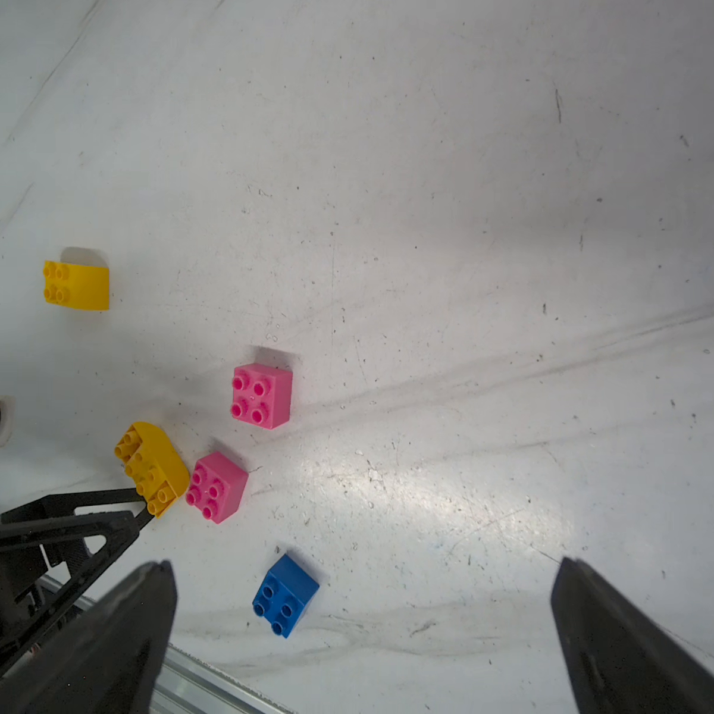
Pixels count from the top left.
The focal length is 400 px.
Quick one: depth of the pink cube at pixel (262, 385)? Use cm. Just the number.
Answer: 24.0
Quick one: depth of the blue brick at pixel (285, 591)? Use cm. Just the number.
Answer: 25.6
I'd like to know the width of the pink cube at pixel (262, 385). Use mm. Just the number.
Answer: 36
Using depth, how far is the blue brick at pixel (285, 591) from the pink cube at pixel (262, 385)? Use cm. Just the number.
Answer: 12.5
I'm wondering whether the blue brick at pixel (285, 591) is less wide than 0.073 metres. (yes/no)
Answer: yes
